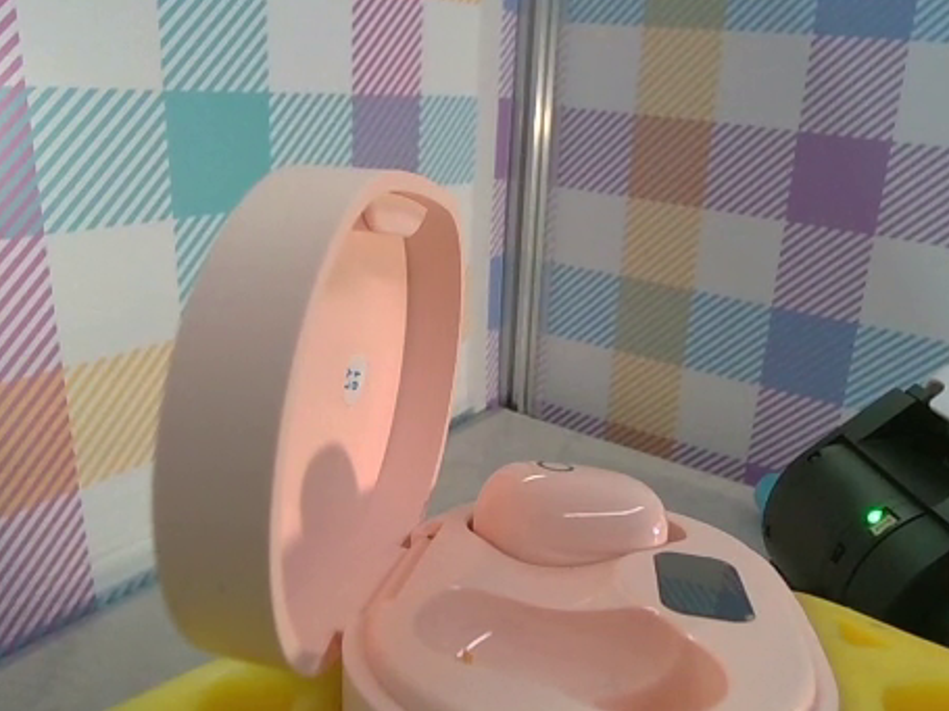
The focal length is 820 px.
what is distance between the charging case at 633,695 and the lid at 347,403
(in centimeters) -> 4.4 centimeters
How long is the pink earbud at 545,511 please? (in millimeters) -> 21 millimeters
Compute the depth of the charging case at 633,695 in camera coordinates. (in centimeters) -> 6.1 centimeters
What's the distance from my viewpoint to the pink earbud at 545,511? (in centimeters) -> 8.4 centimeters
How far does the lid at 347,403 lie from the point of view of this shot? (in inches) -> 3.4 inches
